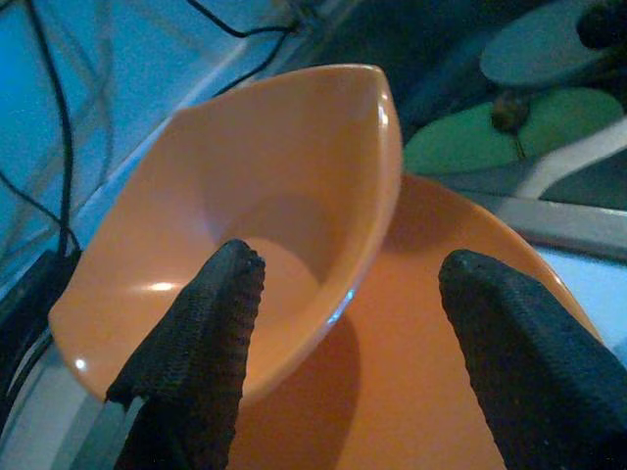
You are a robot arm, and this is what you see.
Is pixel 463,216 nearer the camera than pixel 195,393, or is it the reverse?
Pixel 195,393.
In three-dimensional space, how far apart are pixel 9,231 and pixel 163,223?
251mm.
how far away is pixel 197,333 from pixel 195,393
9mm.
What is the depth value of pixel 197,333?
66mm.
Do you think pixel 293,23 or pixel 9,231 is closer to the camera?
Pixel 9,231.
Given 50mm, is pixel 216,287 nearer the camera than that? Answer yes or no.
No.
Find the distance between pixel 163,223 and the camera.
252mm.
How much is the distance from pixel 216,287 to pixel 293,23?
504mm.
